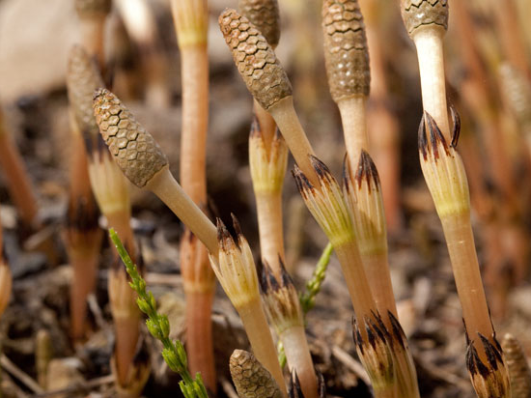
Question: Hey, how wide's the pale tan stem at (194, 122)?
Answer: About 0.5 centimetres

